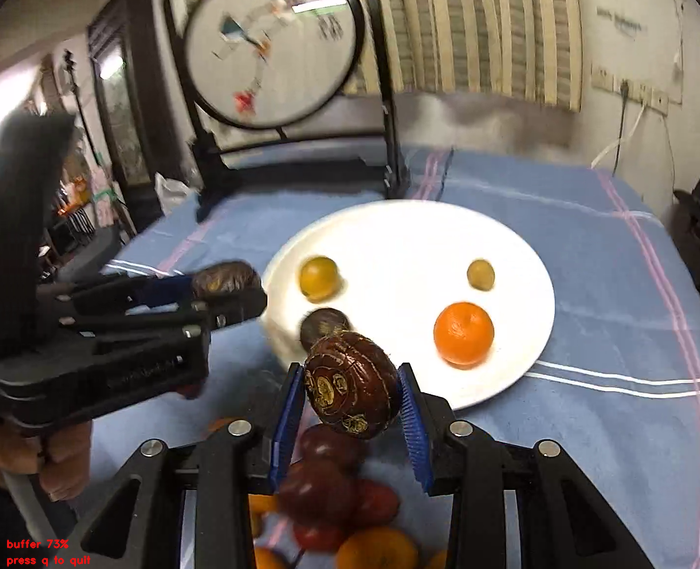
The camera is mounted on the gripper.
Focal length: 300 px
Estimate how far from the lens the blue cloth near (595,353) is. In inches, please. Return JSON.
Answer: {"answer_in": 7.5}
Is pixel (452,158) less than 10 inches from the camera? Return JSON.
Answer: {"answer": false}
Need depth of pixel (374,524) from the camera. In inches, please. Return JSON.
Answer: {"answer_in": 4.9}
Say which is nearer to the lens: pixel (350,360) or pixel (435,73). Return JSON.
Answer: {"answer": "pixel (350,360)"}
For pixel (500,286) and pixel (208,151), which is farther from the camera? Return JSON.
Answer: {"answer": "pixel (208,151)"}
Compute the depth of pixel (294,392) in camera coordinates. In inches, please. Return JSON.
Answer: {"answer_in": 3.7}
